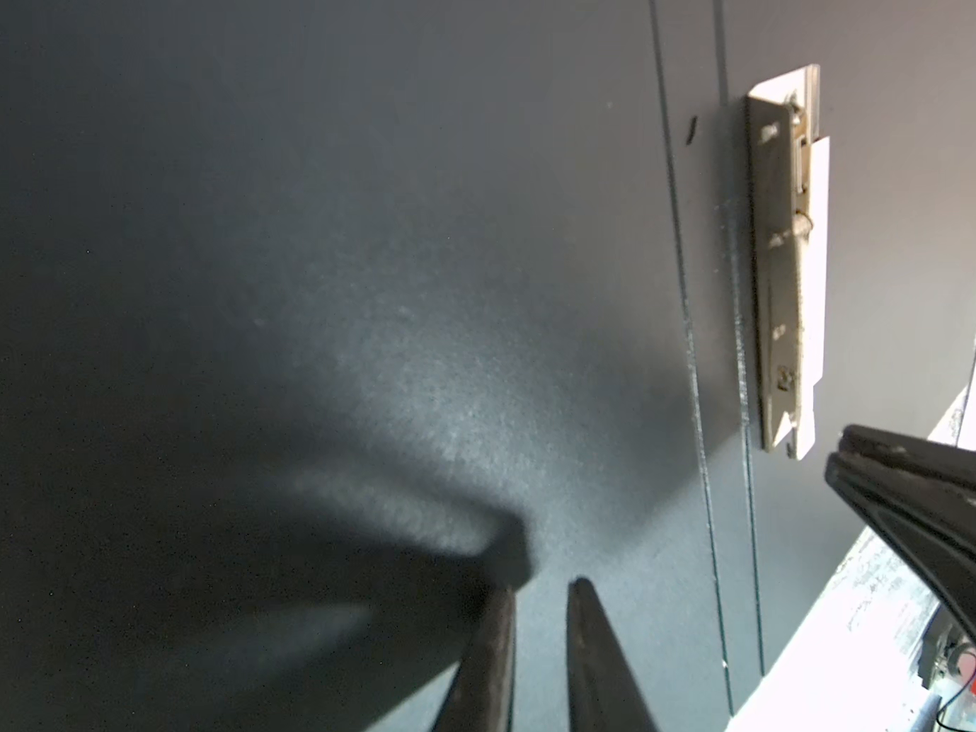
to reach the folder at pixel (x=313, y=193) do the jaws go right? Return JSON. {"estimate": false}
wrist cam: the folder at pixel (x=313, y=193) above or below the jaws' center line, how far
Give it in centimetres. No need to be exact. Return JSON. Count down as positive. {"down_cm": -8}
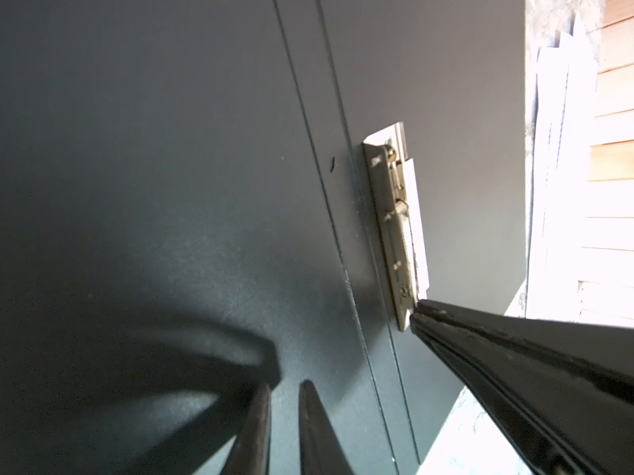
to reach the clip at pixel (x=399, y=230) do the jaws go right? Return JSON. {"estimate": true}
wrist cam: the clip at pixel (x=399, y=230) above or below the jaws' center line, how far
Give it in centimetres. No need to be exact. Return JSON. Count down as positive. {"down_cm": -4}
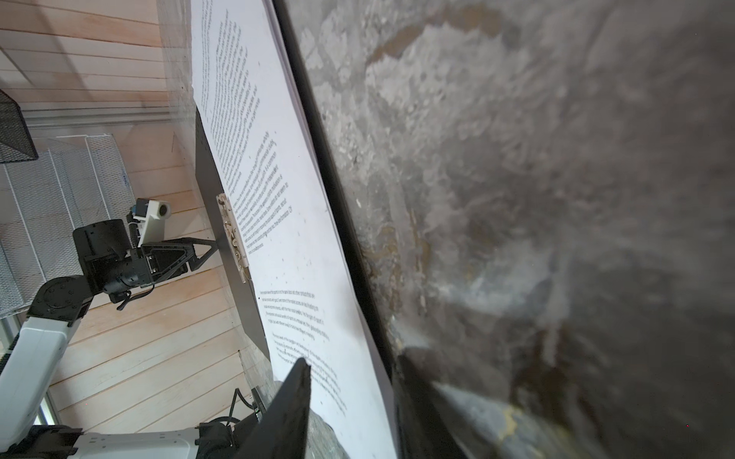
to reach the files at pixel (x=278, y=198) do the jaws go right? Return JSON. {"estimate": false}
wrist cam: the files at pixel (x=278, y=198) above or below the jaws' center line, how far
Give it in centimetres. No need to be exact. Return JSON. Use signs: + is down. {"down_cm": -4}
